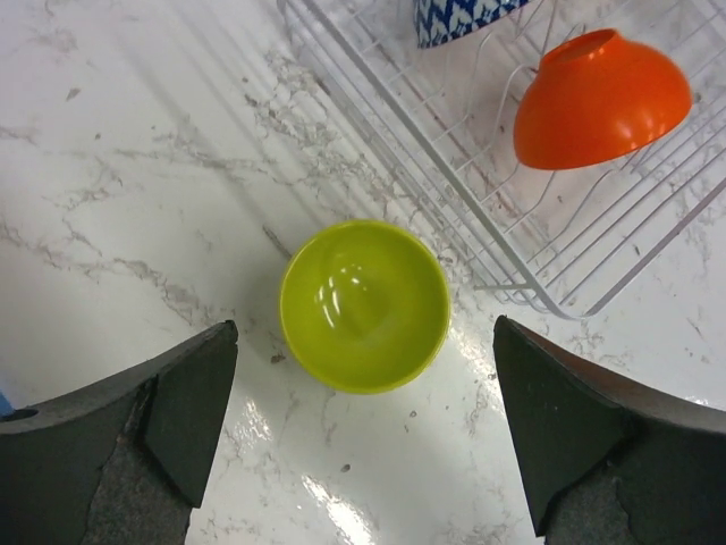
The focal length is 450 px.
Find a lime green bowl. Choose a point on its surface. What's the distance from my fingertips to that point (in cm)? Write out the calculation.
Where the fingertips would meet: pixel (364, 329), depth ~ 14.9 cm
Lime green bowl: pixel (364, 304), depth ~ 32.8 cm
Forward = object depth - fingertip depth = 32.8 - 14.9 = 17.9 cm
Right of the fingertips ~ -0.2 cm
Down from the fingertips ~ 0.4 cm
Total distance = sqrt(forward**2 + right**2 + down**2) = sqrt(17.9**2 + (-0.2)**2 + 0.4**2) = 17.9 cm
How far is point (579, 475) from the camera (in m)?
0.089
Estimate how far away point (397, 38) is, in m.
0.380
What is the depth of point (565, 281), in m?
0.373
